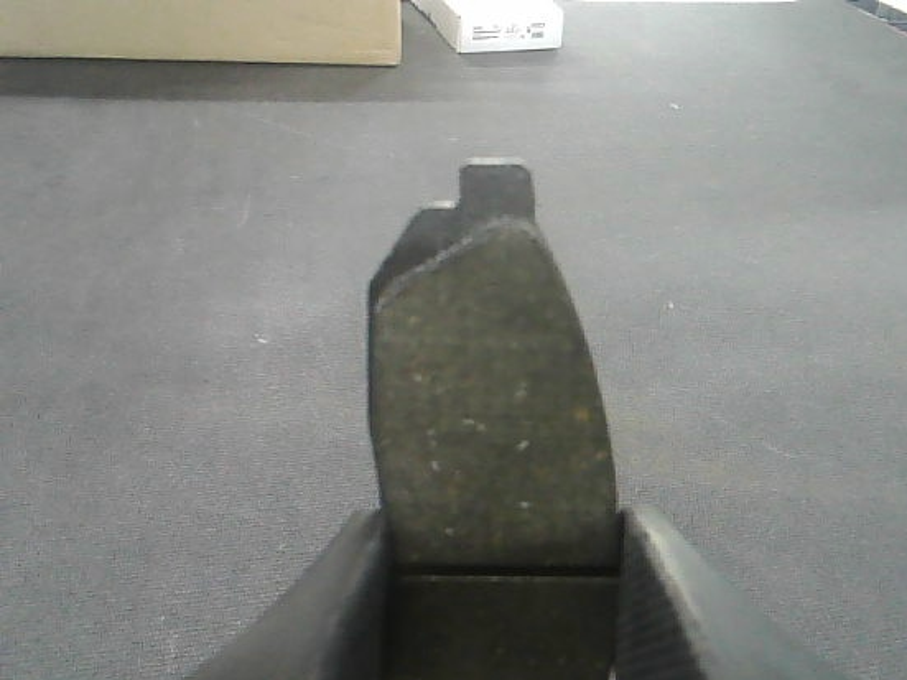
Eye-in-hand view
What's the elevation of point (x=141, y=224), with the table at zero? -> 0 mm.
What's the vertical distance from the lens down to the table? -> 307 mm.
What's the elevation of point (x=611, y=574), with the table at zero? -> 214 mm.
